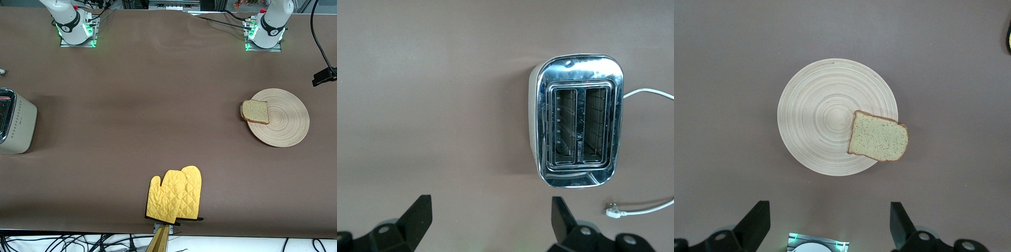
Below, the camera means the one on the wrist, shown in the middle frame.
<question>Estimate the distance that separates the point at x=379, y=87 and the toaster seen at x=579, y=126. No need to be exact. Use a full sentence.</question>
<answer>The Euclidean distance from the point at x=379, y=87 to the toaster seen at x=579, y=126 measures 51 centimetres.</answer>
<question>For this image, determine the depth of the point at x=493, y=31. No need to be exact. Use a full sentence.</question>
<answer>From the lens, the point at x=493, y=31 is about 50 centimetres away.</answer>
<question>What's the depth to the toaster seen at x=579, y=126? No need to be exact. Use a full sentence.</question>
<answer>From the look of it, the toaster seen at x=579, y=126 is 36 centimetres from the camera.</answer>
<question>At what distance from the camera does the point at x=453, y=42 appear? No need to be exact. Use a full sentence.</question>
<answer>The camera is separated from the point at x=453, y=42 by 50 centimetres.</answer>
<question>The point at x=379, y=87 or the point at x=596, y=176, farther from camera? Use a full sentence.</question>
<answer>Of the point at x=379, y=87 and the point at x=596, y=176, the one with the larger depth is the point at x=379, y=87.</answer>
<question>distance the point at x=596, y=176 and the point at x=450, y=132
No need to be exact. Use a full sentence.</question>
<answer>The segment joining the point at x=596, y=176 and the point at x=450, y=132 has a length of 38 centimetres.</answer>
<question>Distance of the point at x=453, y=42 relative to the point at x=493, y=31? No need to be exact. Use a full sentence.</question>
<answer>The segment joining the point at x=493, y=31 and the point at x=453, y=42 has a length of 10 centimetres.</answer>
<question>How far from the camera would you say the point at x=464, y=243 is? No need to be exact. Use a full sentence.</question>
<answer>The camera is separated from the point at x=464, y=243 by 65 centimetres.</answer>
